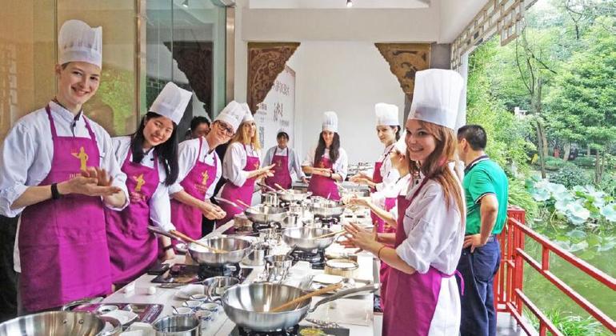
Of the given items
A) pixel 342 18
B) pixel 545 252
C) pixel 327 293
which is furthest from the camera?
pixel 342 18

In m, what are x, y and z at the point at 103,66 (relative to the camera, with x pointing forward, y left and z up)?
(3.04, 1.37, 0.68)

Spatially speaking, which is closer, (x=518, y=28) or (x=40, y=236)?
(x=40, y=236)

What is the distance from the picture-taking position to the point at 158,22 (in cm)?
404

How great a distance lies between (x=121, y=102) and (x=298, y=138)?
7.69 meters

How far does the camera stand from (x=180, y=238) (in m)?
2.19

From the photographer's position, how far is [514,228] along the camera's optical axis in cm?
350

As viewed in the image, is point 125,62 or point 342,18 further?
point 342,18

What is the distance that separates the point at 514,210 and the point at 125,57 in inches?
126

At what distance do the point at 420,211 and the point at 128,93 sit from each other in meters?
2.55

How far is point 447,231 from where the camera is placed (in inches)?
64.8

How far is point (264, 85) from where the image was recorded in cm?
589

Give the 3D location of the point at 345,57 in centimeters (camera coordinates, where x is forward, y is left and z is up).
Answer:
(1062, -87, 259)

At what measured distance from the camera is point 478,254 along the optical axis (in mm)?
3125

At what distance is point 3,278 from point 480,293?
9.37ft

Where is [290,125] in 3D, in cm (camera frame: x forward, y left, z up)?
(1011, 40, 95)

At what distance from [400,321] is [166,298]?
90 centimetres

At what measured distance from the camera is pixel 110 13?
3.13m

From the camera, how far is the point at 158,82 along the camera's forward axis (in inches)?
156

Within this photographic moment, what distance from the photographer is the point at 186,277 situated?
6.49 ft

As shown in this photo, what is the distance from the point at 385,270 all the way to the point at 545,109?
5.38 metres

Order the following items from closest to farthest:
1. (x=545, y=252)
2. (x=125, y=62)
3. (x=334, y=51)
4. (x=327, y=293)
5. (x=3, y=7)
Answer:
(x=327, y=293), (x=3, y=7), (x=545, y=252), (x=125, y=62), (x=334, y=51)

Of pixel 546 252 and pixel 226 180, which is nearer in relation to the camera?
pixel 546 252
